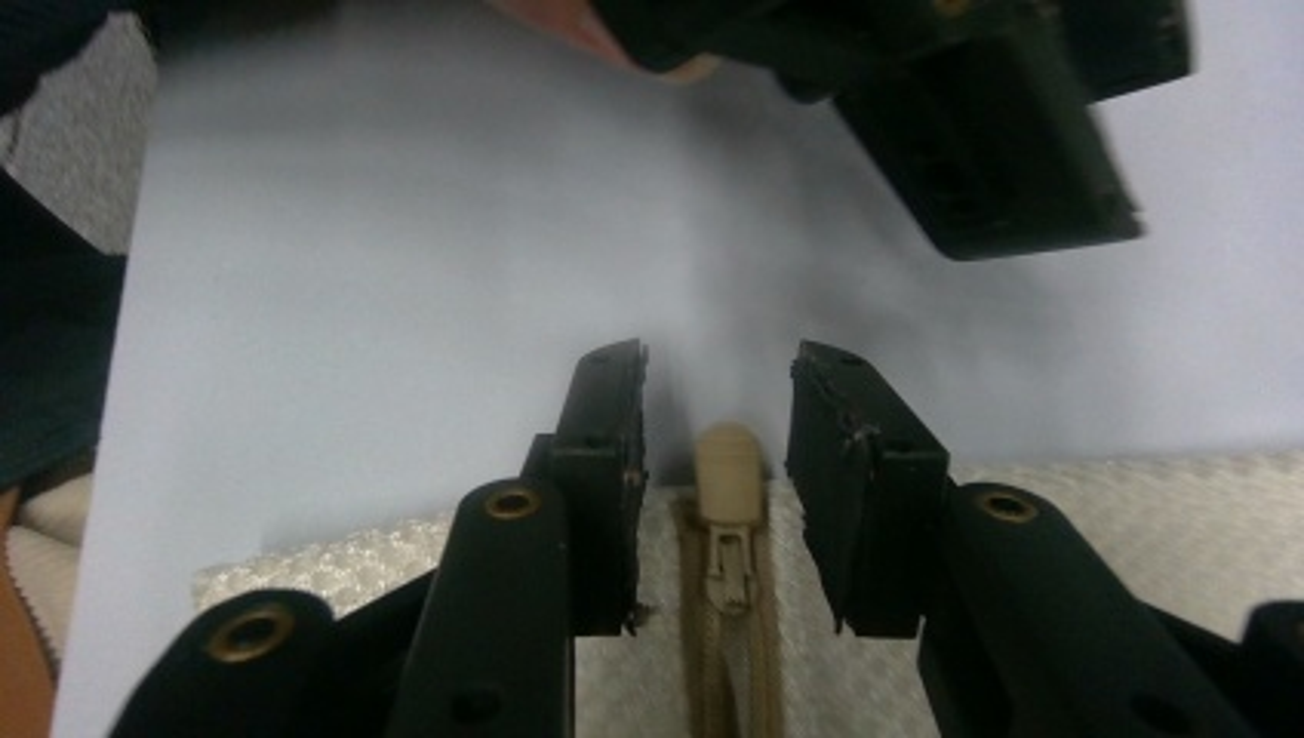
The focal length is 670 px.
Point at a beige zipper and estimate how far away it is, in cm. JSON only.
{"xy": [727, 570], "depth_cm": 10.3}
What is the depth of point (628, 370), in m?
0.09
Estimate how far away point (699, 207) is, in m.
0.13
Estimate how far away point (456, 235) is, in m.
0.13
